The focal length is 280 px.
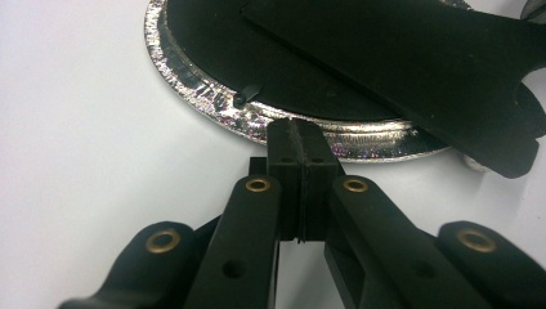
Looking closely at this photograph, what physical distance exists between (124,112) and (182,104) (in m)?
0.029

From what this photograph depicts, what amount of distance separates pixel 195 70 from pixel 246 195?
7.4 cm

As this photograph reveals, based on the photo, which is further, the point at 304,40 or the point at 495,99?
the point at 304,40

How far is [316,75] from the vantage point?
114 millimetres

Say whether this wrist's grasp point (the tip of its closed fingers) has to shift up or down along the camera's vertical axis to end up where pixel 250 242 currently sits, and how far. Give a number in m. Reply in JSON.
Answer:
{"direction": "down", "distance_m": 0.022}

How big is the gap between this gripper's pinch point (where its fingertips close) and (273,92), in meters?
0.020

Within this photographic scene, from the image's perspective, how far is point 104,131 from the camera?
127 mm

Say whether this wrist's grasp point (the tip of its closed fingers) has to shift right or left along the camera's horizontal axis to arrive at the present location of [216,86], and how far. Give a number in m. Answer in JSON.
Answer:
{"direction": "left", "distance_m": 0.028}

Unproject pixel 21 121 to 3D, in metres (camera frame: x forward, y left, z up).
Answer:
(0.134, 0.121, 0.016)

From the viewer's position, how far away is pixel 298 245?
94 mm

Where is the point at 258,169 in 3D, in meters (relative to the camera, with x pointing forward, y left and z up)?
(0.095, 0.005, -0.005)

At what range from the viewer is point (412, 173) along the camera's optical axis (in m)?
0.100

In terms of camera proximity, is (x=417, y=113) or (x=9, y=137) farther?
(x=9, y=137)

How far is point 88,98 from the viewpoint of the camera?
0.448 ft

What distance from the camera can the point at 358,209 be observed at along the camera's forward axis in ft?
0.211

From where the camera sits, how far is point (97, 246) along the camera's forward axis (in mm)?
105

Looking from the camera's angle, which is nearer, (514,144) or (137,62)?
(514,144)

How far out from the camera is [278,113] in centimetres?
10.6

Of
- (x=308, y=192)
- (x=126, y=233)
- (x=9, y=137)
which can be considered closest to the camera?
(x=308, y=192)

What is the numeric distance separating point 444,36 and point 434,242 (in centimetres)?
8.9

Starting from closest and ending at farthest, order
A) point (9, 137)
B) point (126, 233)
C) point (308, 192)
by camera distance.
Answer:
point (308, 192) → point (126, 233) → point (9, 137)

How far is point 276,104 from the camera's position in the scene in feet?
0.350

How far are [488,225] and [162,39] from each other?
0.519 feet

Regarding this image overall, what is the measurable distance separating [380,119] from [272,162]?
4.7cm

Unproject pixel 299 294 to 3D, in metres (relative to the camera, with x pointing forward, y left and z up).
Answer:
(0.092, -0.009, -0.046)

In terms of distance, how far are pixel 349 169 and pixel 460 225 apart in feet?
0.139

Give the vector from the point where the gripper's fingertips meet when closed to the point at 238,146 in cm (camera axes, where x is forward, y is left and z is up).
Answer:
(0.2, 1.8, -0.1)
